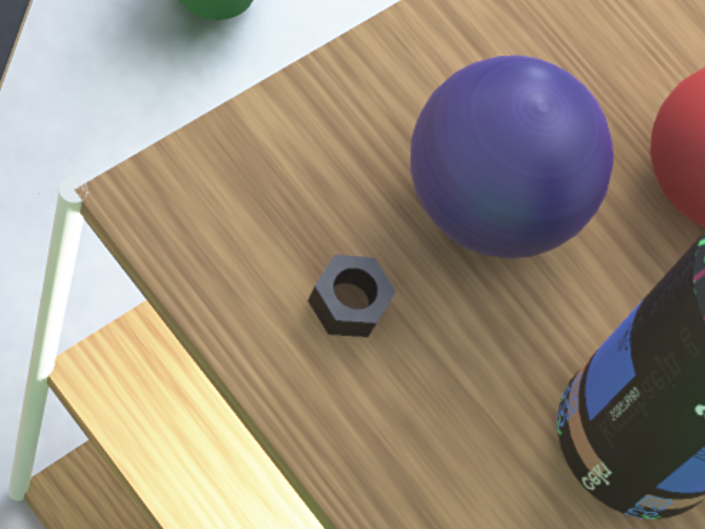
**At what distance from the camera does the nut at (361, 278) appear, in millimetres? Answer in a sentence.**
I'd say 644 mm.

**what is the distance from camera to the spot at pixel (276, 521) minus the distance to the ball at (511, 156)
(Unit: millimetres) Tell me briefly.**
177 mm farther.

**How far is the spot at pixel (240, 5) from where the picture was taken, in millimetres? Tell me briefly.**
About 1095 mm from the camera.

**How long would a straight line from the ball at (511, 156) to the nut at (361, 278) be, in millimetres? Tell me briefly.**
Somewhere around 75 mm.

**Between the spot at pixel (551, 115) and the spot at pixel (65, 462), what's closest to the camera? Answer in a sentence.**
The spot at pixel (551, 115) is the nearer one.

